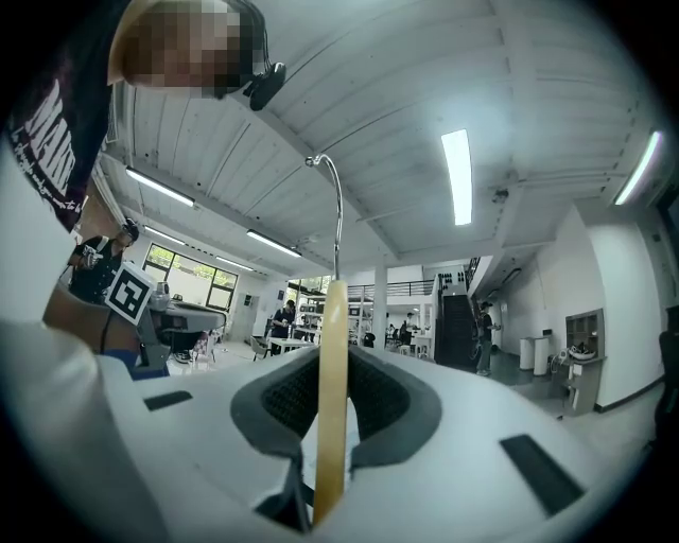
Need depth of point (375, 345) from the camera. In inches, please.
116.6 in.
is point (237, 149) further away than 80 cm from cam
Yes.
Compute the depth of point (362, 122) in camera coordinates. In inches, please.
42.7 in.
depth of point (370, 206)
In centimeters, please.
213.3 cm.
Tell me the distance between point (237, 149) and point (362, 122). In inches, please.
53.2 in.
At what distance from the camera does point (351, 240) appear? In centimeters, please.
307.3 cm.
